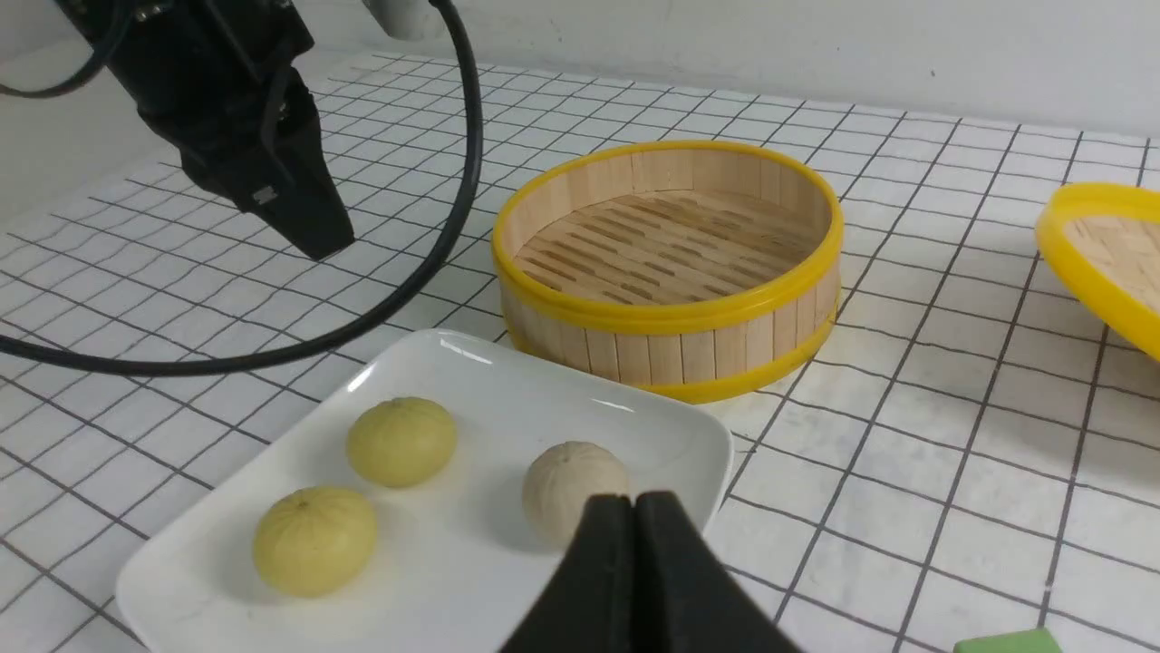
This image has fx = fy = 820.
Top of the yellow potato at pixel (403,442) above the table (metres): 0.052
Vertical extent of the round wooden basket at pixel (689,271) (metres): 0.070
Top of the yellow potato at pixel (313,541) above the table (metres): 0.053
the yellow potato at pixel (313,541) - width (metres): 0.053
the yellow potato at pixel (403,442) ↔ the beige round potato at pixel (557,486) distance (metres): 0.092
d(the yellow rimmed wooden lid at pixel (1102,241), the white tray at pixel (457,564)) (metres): 0.382
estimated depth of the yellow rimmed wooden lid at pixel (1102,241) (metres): 0.450
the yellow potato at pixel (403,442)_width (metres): 0.056
